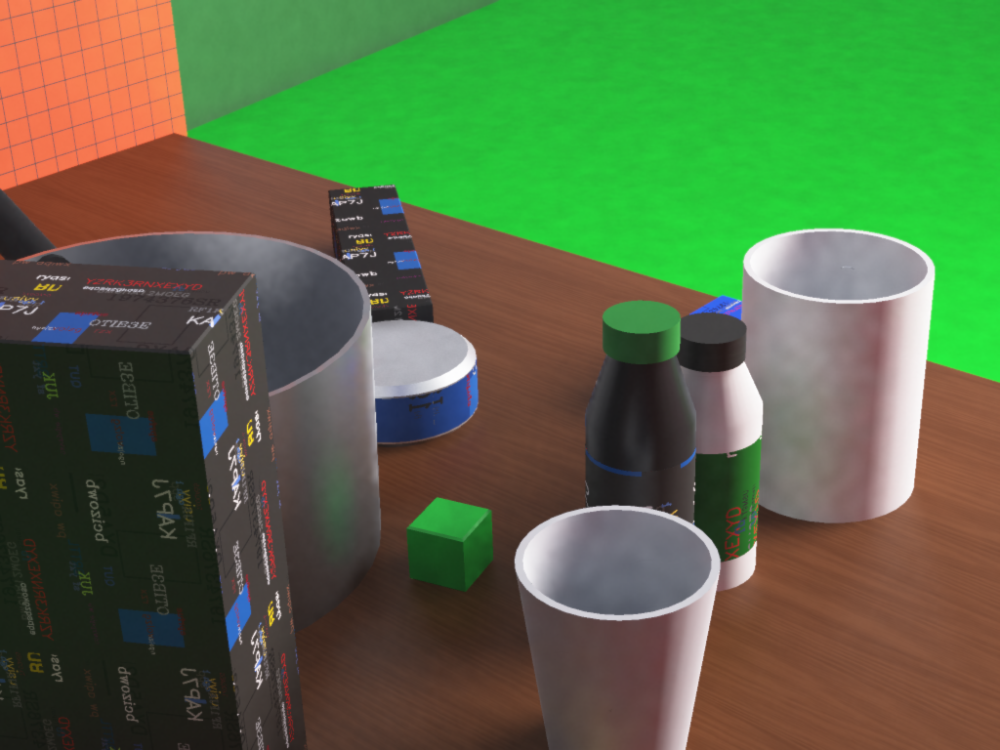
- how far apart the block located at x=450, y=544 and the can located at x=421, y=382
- 13.3 cm
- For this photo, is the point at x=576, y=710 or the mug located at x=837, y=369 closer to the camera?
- The point at x=576, y=710
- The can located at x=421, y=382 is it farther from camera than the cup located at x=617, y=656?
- Yes
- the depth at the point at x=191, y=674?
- 52.3 cm
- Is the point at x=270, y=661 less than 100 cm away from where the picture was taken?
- Yes
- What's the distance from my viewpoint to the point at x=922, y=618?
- 68.4 cm
